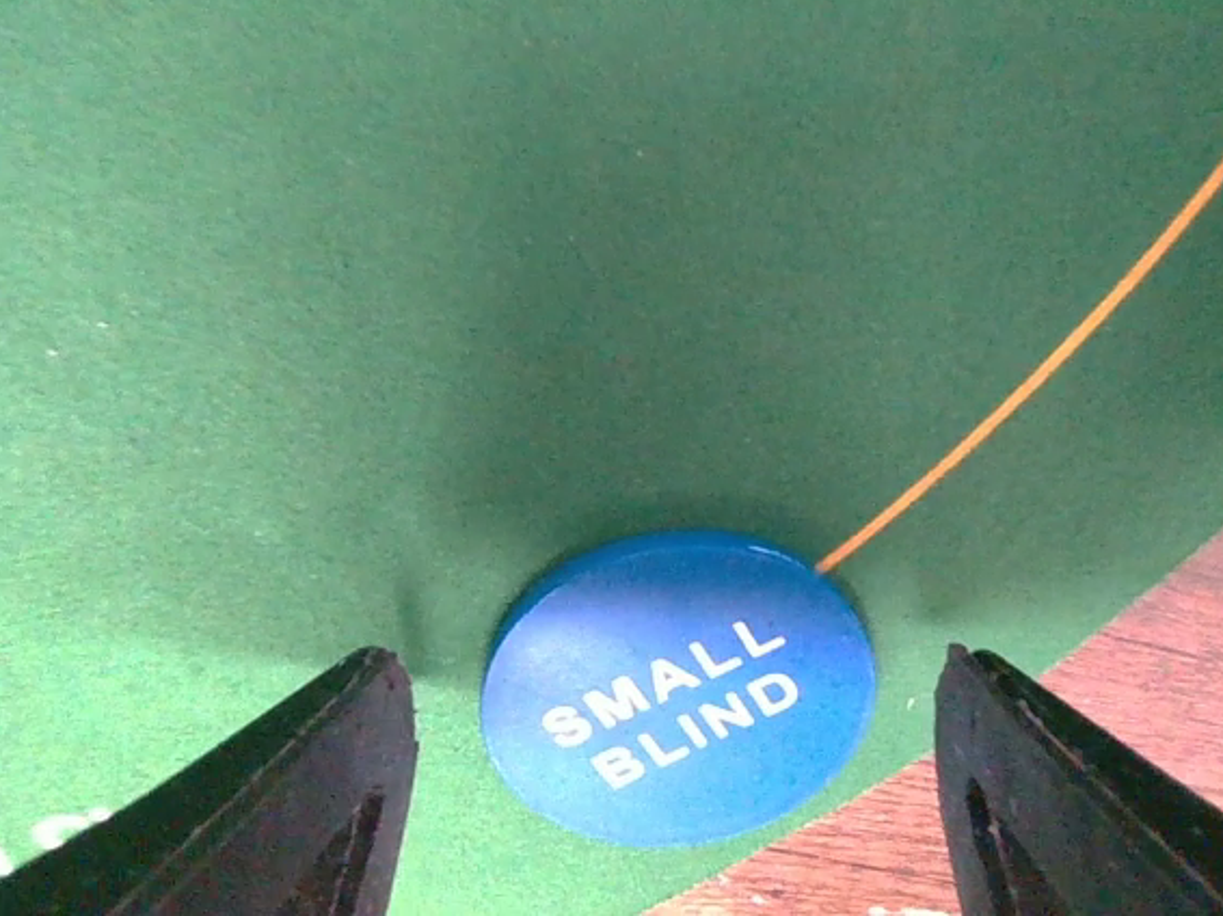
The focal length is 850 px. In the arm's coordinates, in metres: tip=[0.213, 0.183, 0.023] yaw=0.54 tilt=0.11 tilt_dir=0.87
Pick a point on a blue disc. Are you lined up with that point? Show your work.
Blue disc: at (679, 683)
Where the gripper would land: (672, 667)
Offset right in the image ≈ 0.001 m
Offset up in the image ≈ -0.003 m
Image right, in the arm's axes = (cos(yaw), sin(yaw)) = (cos(0.54), sin(0.54)) = (0.858, 0.514)
Image up, in the arm's axes = (-sin(yaw), cos(yaw)) = (-0.514, 0.858)
Move = offset right × image right + offset up × image up = 0.001 × (0.858, 0.514) + (-0.003) × (-0.514, 0.858) = (0.002, -0.002) m
Target = tip + move = (0.213, 0.183) + (0.002, -0.002) = (0.215, 0.181) m
Length of the move = √(0.002² + (-0.002)²) = 0.003 m
Lined up (within 0.02 m)? 0.003 < 0.02, so yes
